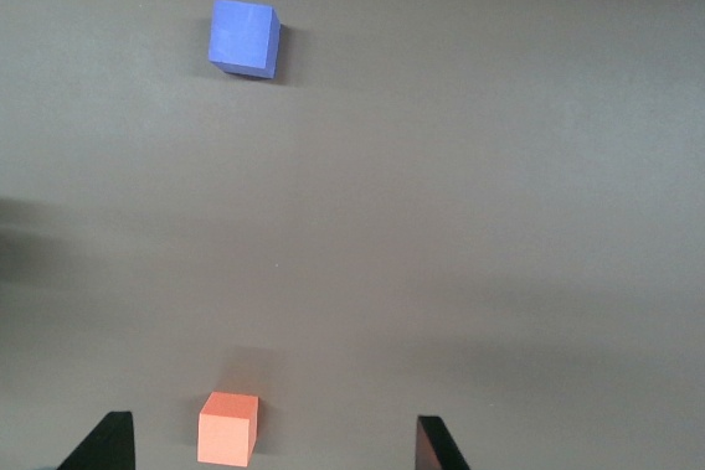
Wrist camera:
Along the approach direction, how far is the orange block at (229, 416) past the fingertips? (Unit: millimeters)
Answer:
Estimated 389mm.
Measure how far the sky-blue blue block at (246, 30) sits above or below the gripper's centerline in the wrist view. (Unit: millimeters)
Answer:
That's 241mm up, gripper frame.
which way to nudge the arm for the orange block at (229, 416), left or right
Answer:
Going by the photo, left.
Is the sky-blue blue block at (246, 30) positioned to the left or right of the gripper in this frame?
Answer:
Pretty sure it's left.
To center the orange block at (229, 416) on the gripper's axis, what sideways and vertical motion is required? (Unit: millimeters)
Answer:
Shift 83mm left and 184mm down.
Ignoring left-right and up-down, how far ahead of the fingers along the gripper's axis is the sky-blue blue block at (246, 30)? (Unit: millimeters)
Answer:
Looks like 345mm.
